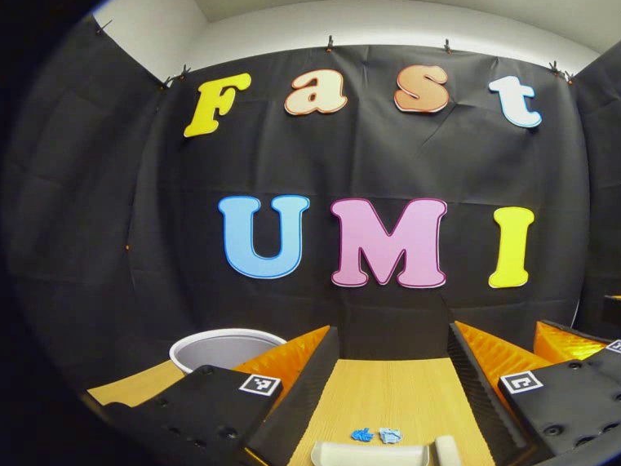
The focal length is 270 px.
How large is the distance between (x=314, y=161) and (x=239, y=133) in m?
0.324

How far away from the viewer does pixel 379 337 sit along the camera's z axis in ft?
2.366

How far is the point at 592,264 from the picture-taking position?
47.5cm

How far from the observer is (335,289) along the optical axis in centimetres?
75.0

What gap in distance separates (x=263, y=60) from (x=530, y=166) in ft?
3.733

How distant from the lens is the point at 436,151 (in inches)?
26.43

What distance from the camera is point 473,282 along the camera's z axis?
637mm

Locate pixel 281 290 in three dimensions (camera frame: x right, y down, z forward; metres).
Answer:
(-0.100, 0.202, 0.799)

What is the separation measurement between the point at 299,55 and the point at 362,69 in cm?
28.7

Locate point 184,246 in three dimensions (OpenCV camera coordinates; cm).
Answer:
(-49.3, 6.3, 90.9)

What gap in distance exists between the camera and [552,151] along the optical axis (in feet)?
1.799

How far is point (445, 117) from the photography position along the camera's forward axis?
663 millimetres

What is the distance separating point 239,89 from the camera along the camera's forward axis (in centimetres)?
87.1

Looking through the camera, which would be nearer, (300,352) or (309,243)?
(300,352)

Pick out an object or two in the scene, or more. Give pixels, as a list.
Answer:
- round white garbage bin (222, 347)
- white plastic dustpan (370, 463)
- light wooden tabletop (389, 392)
- small white broom (448, 457)

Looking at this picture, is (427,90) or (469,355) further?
(427,90)

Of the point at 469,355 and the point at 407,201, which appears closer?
the point at 469,355

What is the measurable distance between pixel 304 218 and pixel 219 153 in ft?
1.408
